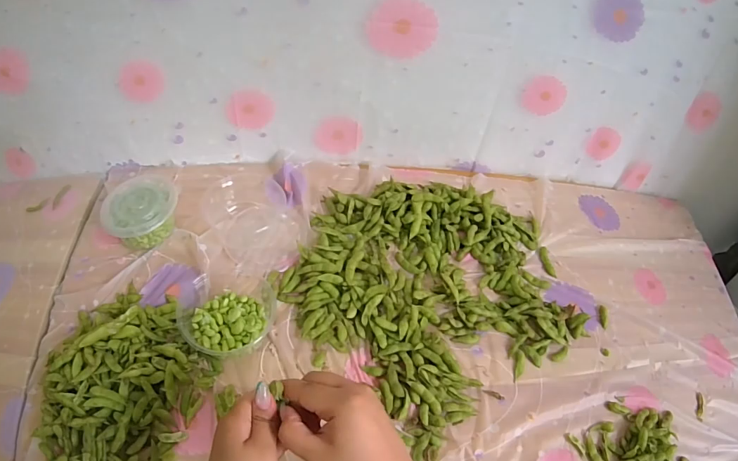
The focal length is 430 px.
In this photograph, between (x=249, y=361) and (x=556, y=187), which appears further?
(x=556, y=187)

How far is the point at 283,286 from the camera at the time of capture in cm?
55.2

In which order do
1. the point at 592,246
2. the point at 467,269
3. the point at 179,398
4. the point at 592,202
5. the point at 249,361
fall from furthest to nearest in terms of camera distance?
the point at 592,202
the point at 592,246
the point at 467,269
the point at 249,361
the point at 179,398

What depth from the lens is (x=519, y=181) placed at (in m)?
0.767

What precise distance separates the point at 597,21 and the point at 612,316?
452mm

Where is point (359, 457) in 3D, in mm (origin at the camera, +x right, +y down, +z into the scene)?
(-5, 154, 266)

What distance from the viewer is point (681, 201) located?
2.711 feet

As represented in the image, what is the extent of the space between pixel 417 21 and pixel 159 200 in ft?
1.419

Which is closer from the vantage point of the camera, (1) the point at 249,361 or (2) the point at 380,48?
(1) the point at 249,361

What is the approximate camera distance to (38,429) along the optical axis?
0.362 m

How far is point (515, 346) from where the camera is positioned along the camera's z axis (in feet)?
1.733

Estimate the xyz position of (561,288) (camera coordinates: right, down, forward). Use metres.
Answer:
(0.289, 0.078, 0.598)

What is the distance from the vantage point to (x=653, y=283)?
2.115ft

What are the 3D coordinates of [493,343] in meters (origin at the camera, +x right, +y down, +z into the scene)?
(0.162, 0.142, 0.529)

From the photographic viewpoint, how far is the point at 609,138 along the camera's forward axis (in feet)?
2.319

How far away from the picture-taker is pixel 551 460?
0.431m

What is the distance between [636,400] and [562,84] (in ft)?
1.612

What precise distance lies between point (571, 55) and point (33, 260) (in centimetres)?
90.7

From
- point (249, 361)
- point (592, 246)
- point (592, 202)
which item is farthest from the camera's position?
point (592, 202)

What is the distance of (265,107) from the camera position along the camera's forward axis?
636 mm

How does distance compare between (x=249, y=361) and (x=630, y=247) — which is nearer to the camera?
(x=249, y=361)

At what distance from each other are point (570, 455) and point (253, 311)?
432mm

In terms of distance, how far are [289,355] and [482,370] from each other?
23.8 centimetres
